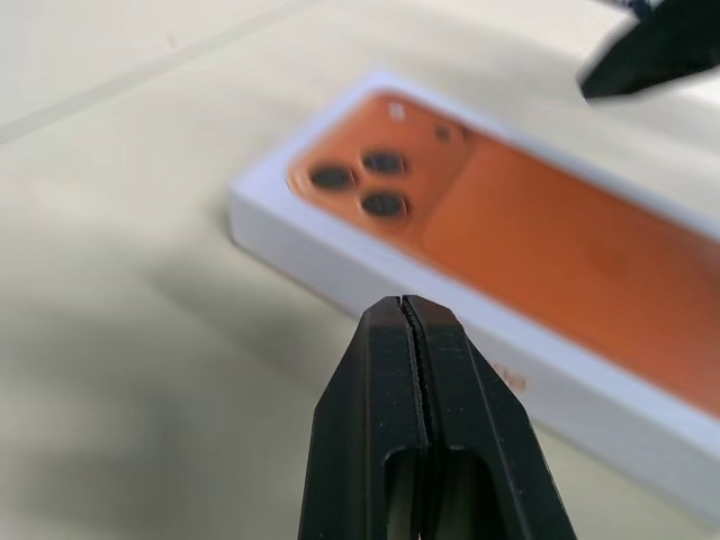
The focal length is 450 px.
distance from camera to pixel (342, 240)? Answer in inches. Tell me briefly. That's 5.2 inches.
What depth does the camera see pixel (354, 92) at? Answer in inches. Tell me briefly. Roughly 7.1 inches.
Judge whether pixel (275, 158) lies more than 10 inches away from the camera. No
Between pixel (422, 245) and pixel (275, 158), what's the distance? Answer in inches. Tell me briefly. They're about 2.3 inches apart.
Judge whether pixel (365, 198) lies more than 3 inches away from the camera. Yes
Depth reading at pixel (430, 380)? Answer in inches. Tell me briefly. Around 2.6 inches.
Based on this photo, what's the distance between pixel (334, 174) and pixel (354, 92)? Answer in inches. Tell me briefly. 2.0 inches or so.
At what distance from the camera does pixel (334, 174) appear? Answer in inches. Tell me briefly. It's roughly 5.8 inches from the lens.
